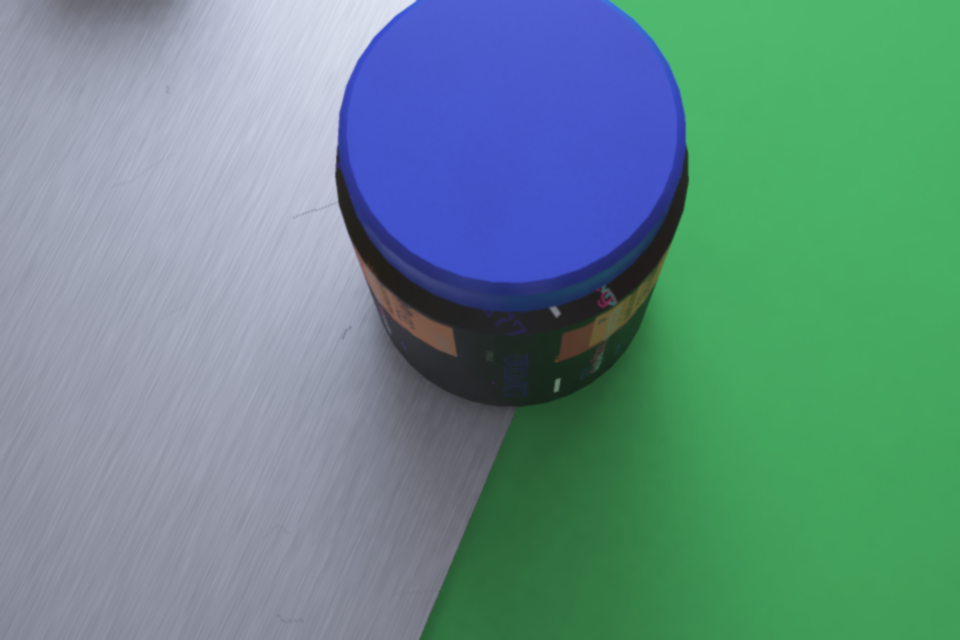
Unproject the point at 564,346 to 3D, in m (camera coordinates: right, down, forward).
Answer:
(0.018, 0.006, 0.268)

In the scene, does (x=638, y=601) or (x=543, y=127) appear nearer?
(x=543, y=127)

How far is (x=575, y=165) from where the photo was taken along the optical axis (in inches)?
9.43

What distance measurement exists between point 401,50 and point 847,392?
157 millimetres

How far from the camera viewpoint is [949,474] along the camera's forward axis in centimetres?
32.3

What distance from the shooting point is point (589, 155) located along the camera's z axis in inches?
9.44

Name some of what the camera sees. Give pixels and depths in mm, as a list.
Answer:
- jar (512,189): 238 mm

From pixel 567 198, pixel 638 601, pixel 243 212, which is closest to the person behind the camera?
pixel 567 198

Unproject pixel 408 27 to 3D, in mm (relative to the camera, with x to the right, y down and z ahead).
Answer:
(-14, -58, 248)

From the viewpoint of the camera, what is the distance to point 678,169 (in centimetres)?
24.0

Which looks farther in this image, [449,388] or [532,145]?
[449,388]

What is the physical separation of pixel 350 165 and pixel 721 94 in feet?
0.491

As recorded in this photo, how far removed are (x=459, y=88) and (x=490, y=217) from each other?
0.028 meters

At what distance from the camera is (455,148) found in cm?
24.1

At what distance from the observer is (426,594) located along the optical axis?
0.315m

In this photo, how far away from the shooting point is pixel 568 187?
23.8 centimetres

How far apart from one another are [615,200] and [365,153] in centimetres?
4.9

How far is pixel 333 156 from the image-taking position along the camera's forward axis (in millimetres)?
348
